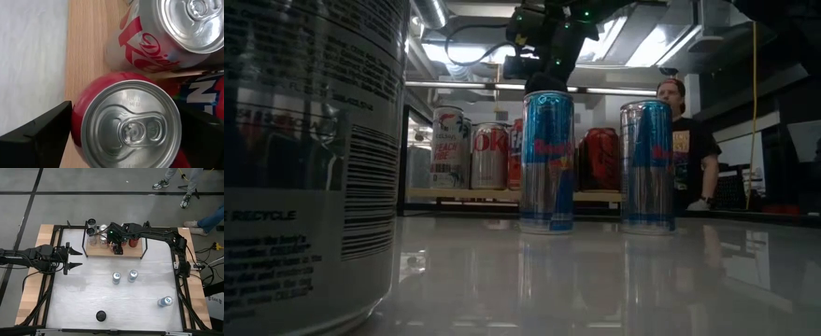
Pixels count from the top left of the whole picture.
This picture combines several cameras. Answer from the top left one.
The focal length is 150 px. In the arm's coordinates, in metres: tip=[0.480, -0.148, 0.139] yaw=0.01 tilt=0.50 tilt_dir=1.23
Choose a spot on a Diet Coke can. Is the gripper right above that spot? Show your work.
Diet Coke can: at (176, 32)
Where the gripper would land: (120, 110)
Gap right in the picture: about 0.028 m
Gap up in the picture: about 0.049 m
Picture right, in the arm's axes = (cos(yaw), sin(yaw)) = (cos(0.01), sin(0.01)) = (1.000, 0.010)
Picture up, in the arm's axes = (-sin(yaw), cos(yaw)) = (-0.010, 1.000)
Move = gap right * picture right + gap up * picture up = 0.028 * (1.000, 0.010) + 0.049 * (-0.010, 1.000) = (0.028, 0.049) m
Target = tip + move = (0.480, -0.148) + (0.028, 0.049) = (0.508, -0.099) m
Length of the move = sqrt(0.028^2 + 0.049^2) = 0.056 m
Lined up (within 0.02 m)? 0.056 >= 0.02, so no
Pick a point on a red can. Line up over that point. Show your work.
Red can: at (127, 126)
Where the gripper would land: (120, 110)
Gap right in the picture: about -0.003 m
Gap up in the picture: about -0.007 m
Picture right, in the arm's axes = (cos(yaw), sin(yaw)) = (cos(0.01), sin(0.01)) = (1.000, 0.010)
Picture up, in the arm's axes = (-sin(yaw), cos(yaw)) = (-0.010, 1.000)
Move = gap right * picture right + gap up * picture up = -0.003 * (1.000, 0.010) + (-0.007) * (-0.010, 1.000) = (-0.003, -0.007) m
Target = tip + move = (0.480, -0.148) + (-0.003, -0.007) = (0.477, -0.155) m
Length of the move = sqrt((-0.003)^2 + (-0.007)^2) = 0.008 m
Lined up already (within 0.02 m)? 0.008 < 0.02, so yes
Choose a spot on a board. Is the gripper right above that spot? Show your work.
Board: at (85, 51)
Where the gripper would land: (120, 110)
Gap right in the picture: about -0.022 m
Gap up in the picture: about 0.072 m
Picture right, in the arm's axes = (cos(yaw), sin(yaw)) = (cos(0.01), sin(0.01)) = (1.000, 0.010)
Picture up, in the arm's axes = (-sin(yaw), cos(yaw)) = (-0.010, 1.000)
Move = gap right * picture right + gap up * picture up = -0.022 * (1.000, 0.010) + 0.072 * (-0.010, 1.000) = (-0.023, 0.072) m
Target = tip + move = (0.480, -0.148) + (-0.023, 0.072) = (0.457, -0.076) m
Length of the move = sqrt((-0.023)^2 + 0.072^2) = 0.076 m
Lined up (within 0.02 m)? 0.076 >= 0.02, so no
